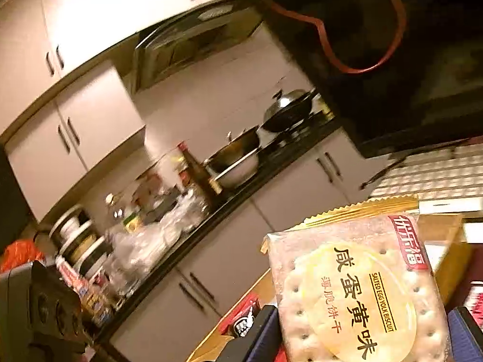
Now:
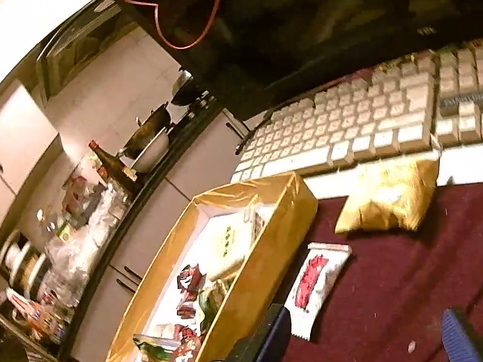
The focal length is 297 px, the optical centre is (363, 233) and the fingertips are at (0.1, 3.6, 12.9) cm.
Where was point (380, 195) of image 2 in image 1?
out of view
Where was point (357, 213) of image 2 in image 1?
out of view
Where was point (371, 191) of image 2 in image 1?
out of view
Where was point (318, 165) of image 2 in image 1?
[469, 212]
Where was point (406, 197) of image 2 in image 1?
out of view
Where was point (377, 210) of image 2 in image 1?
out of view
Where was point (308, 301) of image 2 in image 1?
out of view
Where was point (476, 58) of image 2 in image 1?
out of view
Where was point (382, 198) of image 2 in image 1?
out of view
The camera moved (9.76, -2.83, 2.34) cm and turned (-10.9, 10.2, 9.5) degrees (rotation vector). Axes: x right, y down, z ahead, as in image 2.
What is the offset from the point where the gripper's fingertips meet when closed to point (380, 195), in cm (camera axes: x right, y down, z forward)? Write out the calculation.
Match in image 1: out of view, so can't triangulate
Depth by eye ~ 20.2 cm
Right of the camera = (x - centre x) * depth / focal length = (380 - 363) * 20.2 / 297 = 1.2 cm
Down from the camera = (y - centre y) * depth / focal length = (195 - 233) * 20.2 / 297 = -2.6 cm
Offset = (right, down, depth) - fingertips = (1.2, -2.6, 20.2) - (0.1, 3.6, 12.9) = (1.1, -6.2, 7.3) cm
Between the fingers? no
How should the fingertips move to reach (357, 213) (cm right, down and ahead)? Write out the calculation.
Match in image 1: out of view, so can't triangulate
Depth by eye ~ 21.1 cm
Right of the camera = (x - centre x) * depth / focal length = (357 - 363) * 21.1 / 297 = -0.4 cm
Down from the camera = (y - centre y) * depth / focal length = (213 - 233) * 21.1 / 297 = -1.4 cm
Offset = (right, down, depth) - fingertips = (-0.4, -1.4, 21.1) - (0.1, 3.6, 12.9) = (-0.5, -5.0, 8.2) cm
Between the fingers? no
